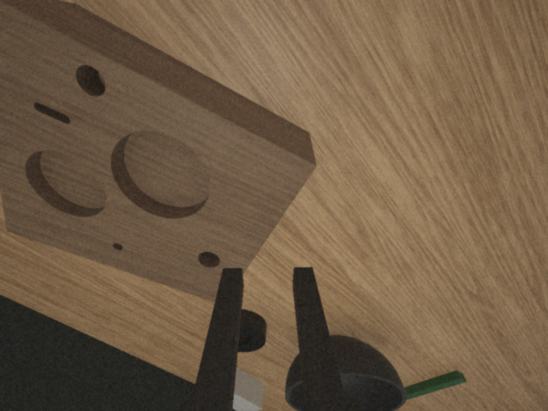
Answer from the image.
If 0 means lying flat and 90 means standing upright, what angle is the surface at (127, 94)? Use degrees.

0

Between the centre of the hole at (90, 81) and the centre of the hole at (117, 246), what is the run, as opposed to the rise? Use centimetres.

11

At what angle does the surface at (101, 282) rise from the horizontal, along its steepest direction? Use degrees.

0

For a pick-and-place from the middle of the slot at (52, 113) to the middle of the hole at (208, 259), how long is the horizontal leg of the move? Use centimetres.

12

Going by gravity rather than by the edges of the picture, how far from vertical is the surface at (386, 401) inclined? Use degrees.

5

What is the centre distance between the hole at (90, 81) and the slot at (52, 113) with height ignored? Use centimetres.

3

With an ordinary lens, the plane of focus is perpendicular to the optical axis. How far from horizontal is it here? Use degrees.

34

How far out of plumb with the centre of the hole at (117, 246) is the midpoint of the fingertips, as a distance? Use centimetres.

11

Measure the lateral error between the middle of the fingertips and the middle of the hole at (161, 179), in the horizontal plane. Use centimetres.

7

